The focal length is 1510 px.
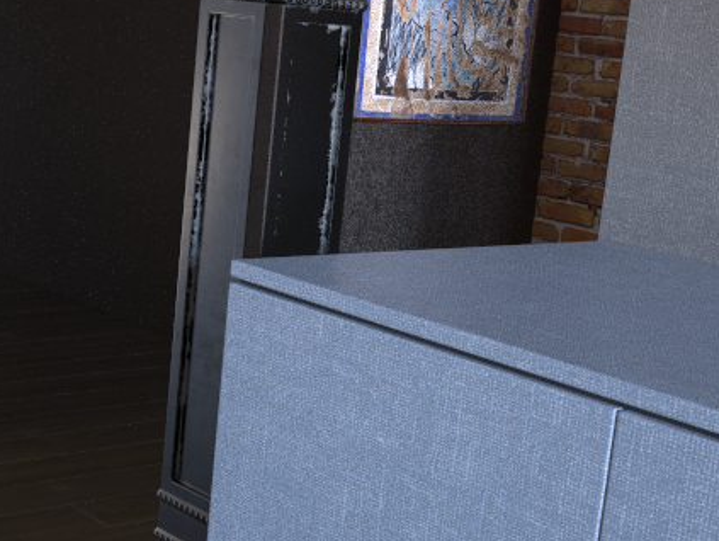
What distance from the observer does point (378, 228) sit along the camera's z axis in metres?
4.65

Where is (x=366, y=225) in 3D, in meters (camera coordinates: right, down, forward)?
(0.02, -0.14, 4.61)

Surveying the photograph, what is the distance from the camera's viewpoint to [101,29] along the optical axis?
16.5ft

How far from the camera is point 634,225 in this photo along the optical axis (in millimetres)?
3974

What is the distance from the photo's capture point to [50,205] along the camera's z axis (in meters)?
5.30

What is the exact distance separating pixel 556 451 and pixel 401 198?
138 inches

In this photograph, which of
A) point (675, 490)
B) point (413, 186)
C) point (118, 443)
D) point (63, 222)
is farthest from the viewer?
point (63, 222)

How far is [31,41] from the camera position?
5.34 metres

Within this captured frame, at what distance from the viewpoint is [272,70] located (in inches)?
68.2

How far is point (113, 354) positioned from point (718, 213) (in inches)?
71.5

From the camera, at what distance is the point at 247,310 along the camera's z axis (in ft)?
4.90

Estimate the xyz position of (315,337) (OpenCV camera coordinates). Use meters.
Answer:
(-0.04, 0.06, 1.42)

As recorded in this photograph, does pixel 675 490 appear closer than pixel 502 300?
Yes

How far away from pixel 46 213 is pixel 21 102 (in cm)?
43

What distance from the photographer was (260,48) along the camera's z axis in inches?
68.1

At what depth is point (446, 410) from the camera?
4.27 feet

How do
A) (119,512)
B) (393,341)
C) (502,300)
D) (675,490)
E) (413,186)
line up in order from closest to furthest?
(675,490)
(393,341)
(502,300)
(119,512)
(413,186)

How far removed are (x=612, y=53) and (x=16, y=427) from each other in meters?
2.31

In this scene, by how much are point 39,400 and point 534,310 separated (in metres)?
2.74

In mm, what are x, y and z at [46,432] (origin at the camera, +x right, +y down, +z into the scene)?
(-770, 400, 3663)

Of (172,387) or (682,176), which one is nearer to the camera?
(172,387)

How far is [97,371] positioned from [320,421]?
2960mm
